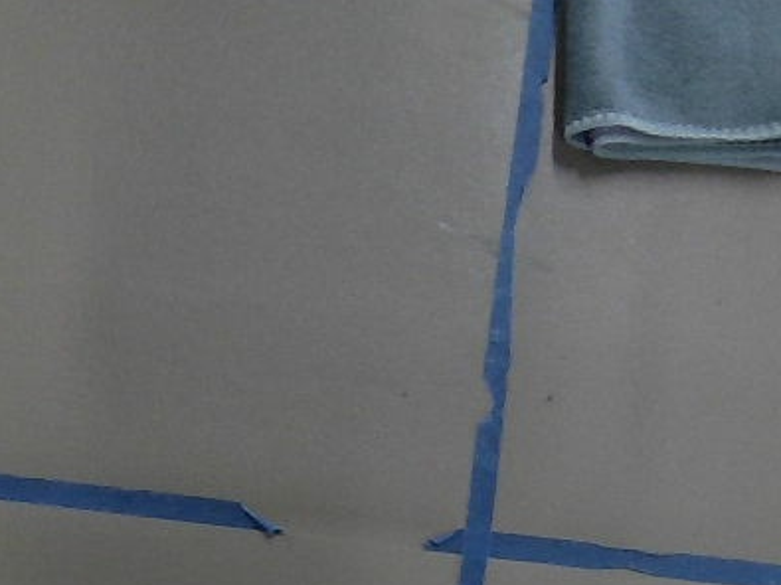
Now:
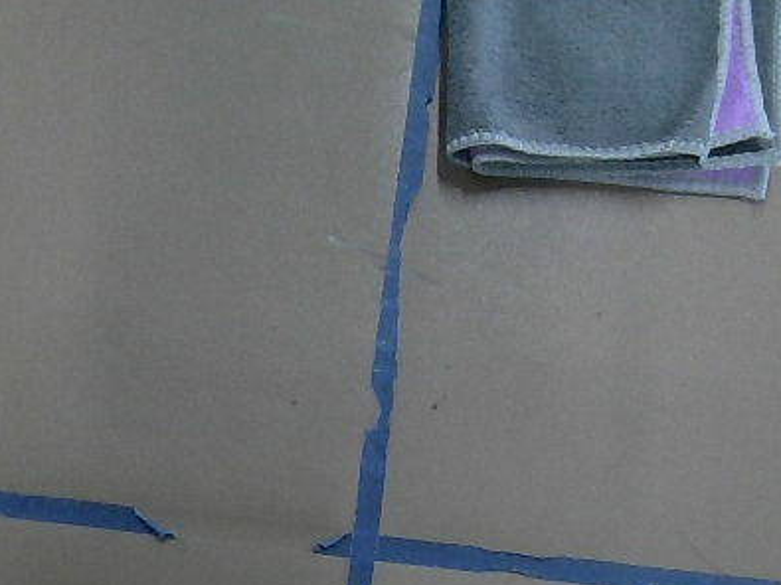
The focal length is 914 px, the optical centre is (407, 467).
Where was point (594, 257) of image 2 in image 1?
[714, 243]
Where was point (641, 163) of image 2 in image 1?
[768, 144]
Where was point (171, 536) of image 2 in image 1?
[278, 532]
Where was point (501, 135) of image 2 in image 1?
[625, 115]
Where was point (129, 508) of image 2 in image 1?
[236, 504]
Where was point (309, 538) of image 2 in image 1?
[420, 534]
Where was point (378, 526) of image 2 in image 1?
[491, 522]
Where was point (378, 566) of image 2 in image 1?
[491, 563]
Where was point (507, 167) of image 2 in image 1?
[628, 148]
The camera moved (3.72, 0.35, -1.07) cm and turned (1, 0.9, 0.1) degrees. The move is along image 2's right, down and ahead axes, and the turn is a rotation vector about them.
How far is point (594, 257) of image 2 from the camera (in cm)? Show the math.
In image 1: (714, 243)
Lens distortion: small
With the camera's turn undone = (714, 243) rotated by (-1, -0.9, -0.1) degrees = (697, 260)
Shift in x = 697 - 594 = 103 px
Pixels from centre = 697 - 407 = 290 px
Depth = (focal length × move right - pixels from centre × move ahead) / shift = (914 × 3.72 - 290 × (-1.07)) / 103 = (3400.08 - (-310.3)) / 103 = 3710.38 / 103 = 36.0 cm
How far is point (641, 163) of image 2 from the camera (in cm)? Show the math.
In image 1: (768, 144)
Lens distortion: small
With the camera's turn undone = (768, 144) rotated by (-1, -0.9, -0.1) degrees = (749, 163)
Shift in x = 749 - 641 = 108 px
Pixels from centre = 749 - 407 = 342 px
Depth = (focal length × move right - pixels from centre × move ahead) / shift = (914 × 3.72 - 342 × (-1.07)) / 108 = (3400.08 - (-365.94)) / 108 = 3766.02 / 108 = 34.9 cm
